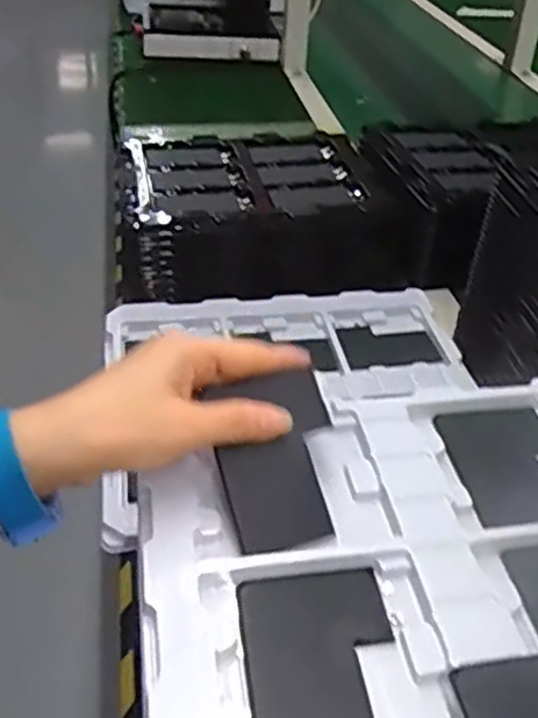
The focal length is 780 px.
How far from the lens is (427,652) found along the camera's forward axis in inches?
13.24

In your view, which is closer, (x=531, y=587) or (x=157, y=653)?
(x=157, y=653)

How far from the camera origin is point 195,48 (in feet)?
4.501

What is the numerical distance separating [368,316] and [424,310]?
0.057 metres

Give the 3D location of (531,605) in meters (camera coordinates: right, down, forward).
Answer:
(0.117, 0.110, 0.357)

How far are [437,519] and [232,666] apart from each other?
4.86 inches

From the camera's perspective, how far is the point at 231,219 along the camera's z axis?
77.9cm

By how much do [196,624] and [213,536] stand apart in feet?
0.161

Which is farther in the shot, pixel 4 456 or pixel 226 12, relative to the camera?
pixel 226 12

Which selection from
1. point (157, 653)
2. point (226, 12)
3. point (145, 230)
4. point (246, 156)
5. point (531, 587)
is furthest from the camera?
point (226, 12)

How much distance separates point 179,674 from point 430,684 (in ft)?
0.335

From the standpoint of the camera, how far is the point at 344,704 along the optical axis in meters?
0.320

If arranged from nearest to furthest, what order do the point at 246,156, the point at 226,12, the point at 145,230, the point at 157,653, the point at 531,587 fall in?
the point at 157,653
the point at 531,587
the point at 145,230
the point at 246,156
the point at 226,12

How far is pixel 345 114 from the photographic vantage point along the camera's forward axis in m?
1.339

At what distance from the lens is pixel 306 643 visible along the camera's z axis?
1.123 ft

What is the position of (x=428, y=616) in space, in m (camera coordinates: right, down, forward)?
(0.069, 0.111, 0.348)

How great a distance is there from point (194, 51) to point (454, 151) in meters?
0.686

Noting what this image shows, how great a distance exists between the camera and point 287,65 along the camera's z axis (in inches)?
54.36

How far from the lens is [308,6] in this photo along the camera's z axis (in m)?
1.384

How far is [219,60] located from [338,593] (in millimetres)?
1217

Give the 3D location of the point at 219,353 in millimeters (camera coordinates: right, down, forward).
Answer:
(-25, -3, 385)

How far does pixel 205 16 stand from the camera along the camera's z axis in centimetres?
137.1

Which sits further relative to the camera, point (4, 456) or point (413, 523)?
point (413, 523)
